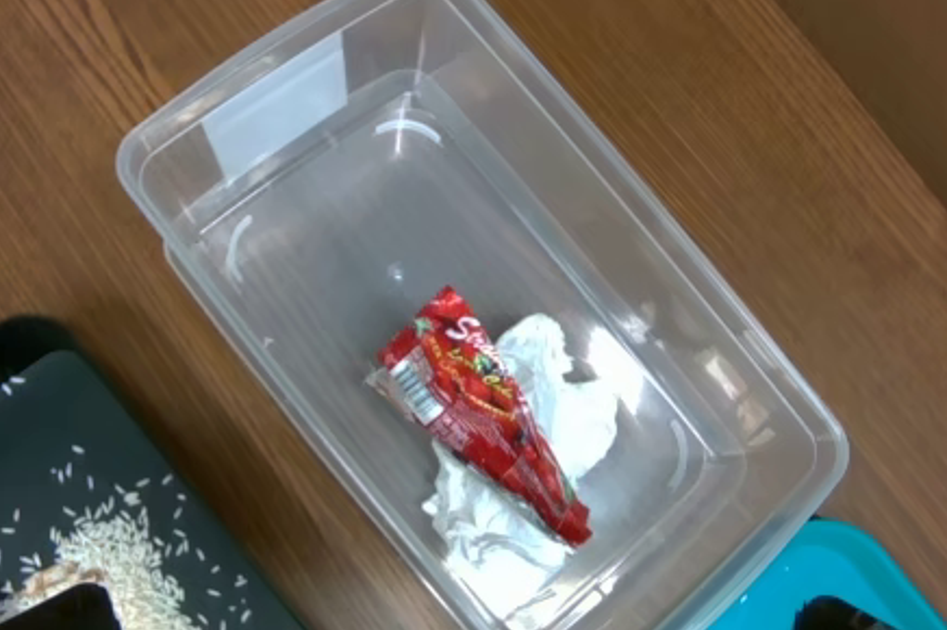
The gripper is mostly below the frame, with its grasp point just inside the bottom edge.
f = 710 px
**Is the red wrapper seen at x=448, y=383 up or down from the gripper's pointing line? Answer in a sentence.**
Move down.

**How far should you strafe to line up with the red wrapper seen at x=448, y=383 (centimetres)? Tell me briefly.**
Should be 0.4 cm to the left.

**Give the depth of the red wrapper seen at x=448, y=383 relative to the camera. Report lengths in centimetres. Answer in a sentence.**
I'd say 33.7 cm.

